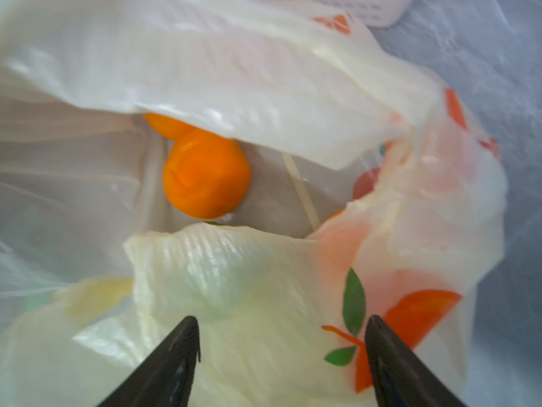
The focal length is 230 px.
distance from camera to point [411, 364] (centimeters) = 6.6
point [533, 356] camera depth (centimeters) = 15.1
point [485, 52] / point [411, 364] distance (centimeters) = 23.4
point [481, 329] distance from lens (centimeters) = 16.1
